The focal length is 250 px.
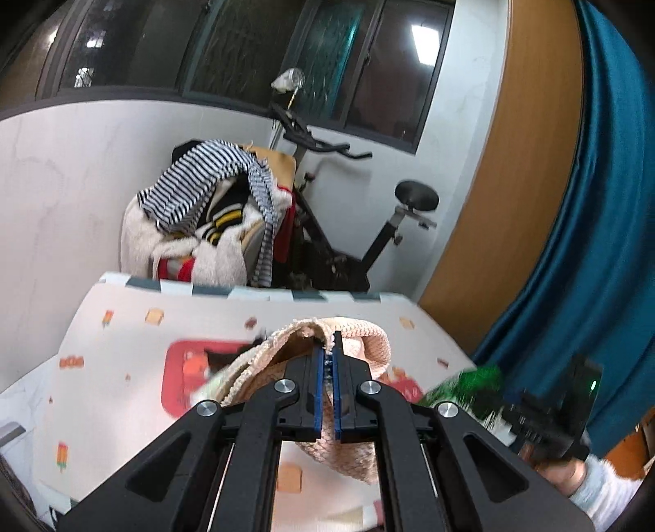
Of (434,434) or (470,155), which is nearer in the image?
(434,434)

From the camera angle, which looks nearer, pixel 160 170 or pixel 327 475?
pixel 327 475

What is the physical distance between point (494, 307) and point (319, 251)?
0.776 m

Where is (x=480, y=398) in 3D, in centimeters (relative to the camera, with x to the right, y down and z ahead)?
(17.4, 14.2, 21.8)

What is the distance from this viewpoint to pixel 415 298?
1385mm

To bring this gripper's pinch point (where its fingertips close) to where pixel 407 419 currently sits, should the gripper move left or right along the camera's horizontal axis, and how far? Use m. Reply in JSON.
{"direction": "right", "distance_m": 0.025}

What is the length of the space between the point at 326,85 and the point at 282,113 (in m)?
0.713

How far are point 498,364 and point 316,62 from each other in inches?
81.64

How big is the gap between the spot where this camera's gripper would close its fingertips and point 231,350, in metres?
0.386

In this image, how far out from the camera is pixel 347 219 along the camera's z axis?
1.437 metres

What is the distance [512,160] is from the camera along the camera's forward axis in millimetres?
545

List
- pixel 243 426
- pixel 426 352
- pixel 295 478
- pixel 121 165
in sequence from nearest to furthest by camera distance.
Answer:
pixel 243 426, pixel 295 478, pixel 426 352, pixel 121 165

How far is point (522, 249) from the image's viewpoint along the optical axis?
0.618m

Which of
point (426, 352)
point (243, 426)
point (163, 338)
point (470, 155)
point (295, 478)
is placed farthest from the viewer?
point (470, 155)

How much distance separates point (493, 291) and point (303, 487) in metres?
0.774

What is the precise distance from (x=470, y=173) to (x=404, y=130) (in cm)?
44.5

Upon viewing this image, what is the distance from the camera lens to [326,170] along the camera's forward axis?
1407mm

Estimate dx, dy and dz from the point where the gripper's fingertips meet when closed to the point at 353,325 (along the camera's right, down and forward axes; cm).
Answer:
(1.6, -0.5, 0.6)

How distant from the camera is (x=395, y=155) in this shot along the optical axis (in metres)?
1.218

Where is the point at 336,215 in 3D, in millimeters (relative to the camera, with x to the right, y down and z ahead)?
(66, -332, 1462)

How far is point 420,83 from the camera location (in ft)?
3.511

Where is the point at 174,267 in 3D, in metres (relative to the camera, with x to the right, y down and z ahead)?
(-0.511, -0.015, 0.744)

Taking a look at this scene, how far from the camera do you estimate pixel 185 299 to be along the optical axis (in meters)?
0.531

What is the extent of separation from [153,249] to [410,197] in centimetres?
100.2

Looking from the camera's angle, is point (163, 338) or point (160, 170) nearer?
point (163, 338)

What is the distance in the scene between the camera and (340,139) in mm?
1300

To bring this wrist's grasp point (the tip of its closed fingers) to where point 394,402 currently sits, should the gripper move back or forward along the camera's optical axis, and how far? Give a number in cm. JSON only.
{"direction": "back", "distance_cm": 6.0}
